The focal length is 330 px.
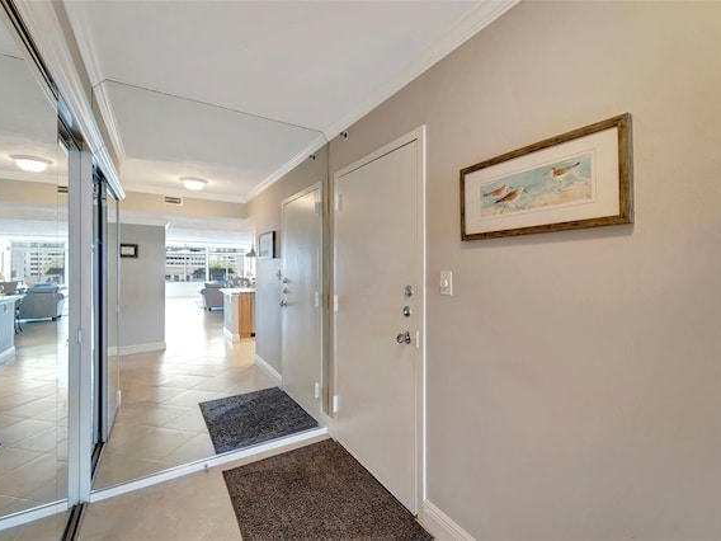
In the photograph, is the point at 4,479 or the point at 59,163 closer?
the point at 4,479

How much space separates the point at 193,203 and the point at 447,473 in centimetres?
427

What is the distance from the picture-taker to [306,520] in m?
1.73

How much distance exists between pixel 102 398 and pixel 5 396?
4.26 feet

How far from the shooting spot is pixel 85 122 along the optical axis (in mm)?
1638

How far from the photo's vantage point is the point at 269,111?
2393mm

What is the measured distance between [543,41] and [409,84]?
770mm

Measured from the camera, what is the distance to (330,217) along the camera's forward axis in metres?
2.62

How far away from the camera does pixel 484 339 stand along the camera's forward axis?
1395 mm

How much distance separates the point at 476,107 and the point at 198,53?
145 centimetres

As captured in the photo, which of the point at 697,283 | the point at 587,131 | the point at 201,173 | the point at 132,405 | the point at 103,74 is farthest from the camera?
the point at 201,173

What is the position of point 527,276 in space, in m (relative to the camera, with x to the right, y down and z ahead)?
(0.63, 0.02, 1.23)

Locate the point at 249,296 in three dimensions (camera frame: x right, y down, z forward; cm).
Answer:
(-160, 38, 482)

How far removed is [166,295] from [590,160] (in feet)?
12.5

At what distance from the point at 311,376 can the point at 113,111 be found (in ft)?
8.08

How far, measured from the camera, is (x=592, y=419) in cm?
105

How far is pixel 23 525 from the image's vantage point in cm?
139

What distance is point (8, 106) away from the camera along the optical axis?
1165 millimetres

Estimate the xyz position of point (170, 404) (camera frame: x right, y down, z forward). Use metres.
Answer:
(-1.69, 1.20, 3.00)

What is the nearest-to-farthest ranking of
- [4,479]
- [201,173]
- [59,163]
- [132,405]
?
[4,479] < [59,163] < [132,405] < [201,173]

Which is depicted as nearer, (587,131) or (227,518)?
(587,131)

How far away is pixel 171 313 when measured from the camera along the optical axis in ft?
12.6

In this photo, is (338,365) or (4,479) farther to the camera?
(338,365)
